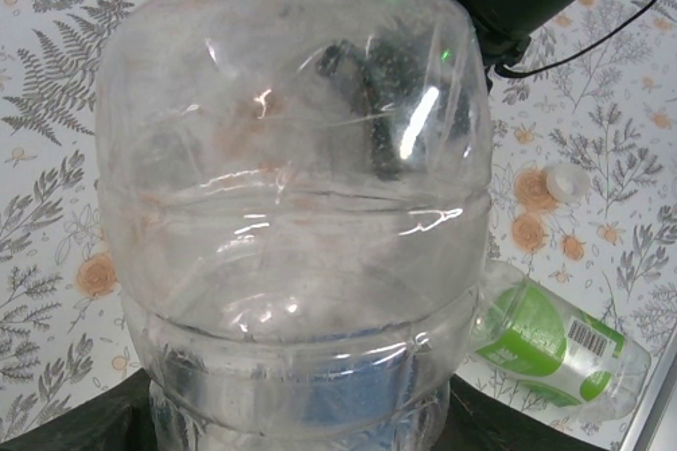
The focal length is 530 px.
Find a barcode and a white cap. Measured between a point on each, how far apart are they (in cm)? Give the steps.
Barcode: at (583, 334), depth ≈ 33.8 cm
White cap: at (567, 182), depth ≈ 44.3 cm
Difference across the image ≈ 12.8 cm
Depth difference = 44.3 − 33.8 = 10.5 cm
Total distance = √(difference across the image² + depth difference²) = √(12.8² + 10.5²) = 16.6 cm
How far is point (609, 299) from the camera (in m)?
0.41
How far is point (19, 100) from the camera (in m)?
0.40
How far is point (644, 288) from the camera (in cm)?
42.2
